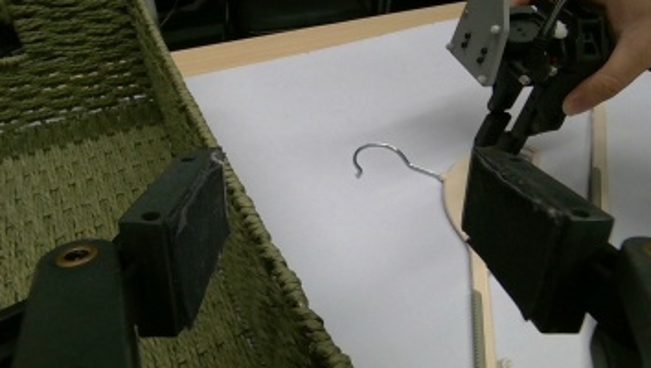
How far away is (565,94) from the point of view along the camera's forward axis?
0.286 metres

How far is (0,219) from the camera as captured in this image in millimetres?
283

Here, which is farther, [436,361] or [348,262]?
[348,262]

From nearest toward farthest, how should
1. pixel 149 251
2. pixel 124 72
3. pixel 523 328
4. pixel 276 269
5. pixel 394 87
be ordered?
pixel 149 251, pixel 276 269, pixel 523 328, pixel 124 72, pixel 394 87

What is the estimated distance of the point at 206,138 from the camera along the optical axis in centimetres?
18.6

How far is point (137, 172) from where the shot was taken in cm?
32.4

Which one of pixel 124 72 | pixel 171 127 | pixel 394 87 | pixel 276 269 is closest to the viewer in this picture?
pixel 276 269

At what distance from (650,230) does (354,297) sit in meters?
0.255

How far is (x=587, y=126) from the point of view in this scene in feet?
1.381

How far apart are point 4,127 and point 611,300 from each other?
0.430 meters

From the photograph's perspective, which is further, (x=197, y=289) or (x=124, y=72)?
(x=124, y=72)

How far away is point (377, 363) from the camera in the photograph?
9.34 inches

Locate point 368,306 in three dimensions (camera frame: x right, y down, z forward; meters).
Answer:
(0.028, 0.080, 0.262)

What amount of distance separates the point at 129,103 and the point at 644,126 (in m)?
0.536

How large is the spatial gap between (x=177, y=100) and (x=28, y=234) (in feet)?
0.522

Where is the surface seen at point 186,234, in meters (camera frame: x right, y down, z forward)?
(-0.027, 0.010, 0.079)

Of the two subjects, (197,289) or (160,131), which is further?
(160,131)

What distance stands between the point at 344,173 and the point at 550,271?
0.272m

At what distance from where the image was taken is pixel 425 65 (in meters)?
0.487

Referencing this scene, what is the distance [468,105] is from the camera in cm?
43.4

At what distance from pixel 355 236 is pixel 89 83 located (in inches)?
10.71

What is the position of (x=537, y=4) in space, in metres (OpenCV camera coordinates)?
(0.152, -0.128, 0.282)

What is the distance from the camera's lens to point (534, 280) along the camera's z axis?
0.080 meters
